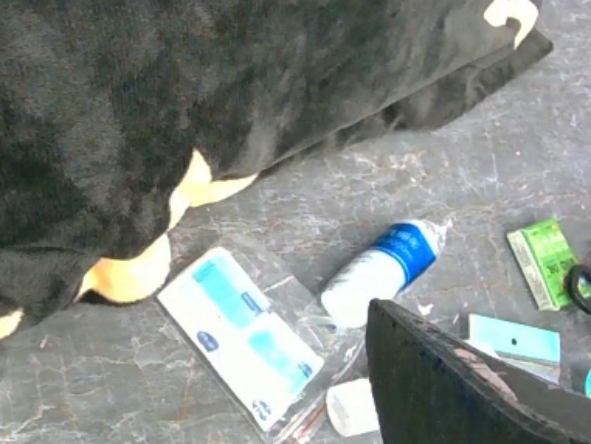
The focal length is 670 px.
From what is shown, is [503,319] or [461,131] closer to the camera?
[503,319]

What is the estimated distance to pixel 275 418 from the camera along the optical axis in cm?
38.6

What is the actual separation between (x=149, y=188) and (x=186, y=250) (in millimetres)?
114

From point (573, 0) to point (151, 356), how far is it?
0.48 meters

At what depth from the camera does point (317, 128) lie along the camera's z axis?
0.39 meters

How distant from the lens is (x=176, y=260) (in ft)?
1.32

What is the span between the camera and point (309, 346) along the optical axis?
0.40 m

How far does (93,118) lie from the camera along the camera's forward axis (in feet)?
0.80

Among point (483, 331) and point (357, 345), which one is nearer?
point (357, 345)

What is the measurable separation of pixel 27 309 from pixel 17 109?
0.08m

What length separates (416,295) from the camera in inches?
18.07

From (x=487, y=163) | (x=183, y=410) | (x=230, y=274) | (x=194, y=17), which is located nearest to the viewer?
(x=194, y=17)

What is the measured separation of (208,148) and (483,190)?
10.39 inches

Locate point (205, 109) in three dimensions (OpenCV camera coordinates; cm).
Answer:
(-4.1, -5.1, 30.0)

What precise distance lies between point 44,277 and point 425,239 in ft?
0.81

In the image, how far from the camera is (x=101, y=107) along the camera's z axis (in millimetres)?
246

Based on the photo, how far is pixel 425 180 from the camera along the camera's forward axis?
49.4 centimetres

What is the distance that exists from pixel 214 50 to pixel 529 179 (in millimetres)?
323

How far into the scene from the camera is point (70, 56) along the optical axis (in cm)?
22.9

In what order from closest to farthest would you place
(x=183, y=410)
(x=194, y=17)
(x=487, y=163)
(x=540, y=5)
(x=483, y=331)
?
1. (x=194, y=17)
2. (x=183, y=410)
3. (x=483, y=331)
4. (x=487, y=163)
5. (x=540, y=5)

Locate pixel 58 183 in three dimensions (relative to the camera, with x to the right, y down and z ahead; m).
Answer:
(-0.090, -0.015, 0.245)

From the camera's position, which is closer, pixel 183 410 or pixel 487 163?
pixel 183 410

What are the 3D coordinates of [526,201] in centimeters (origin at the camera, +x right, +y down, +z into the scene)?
(16.4, -1.5, 52.3)
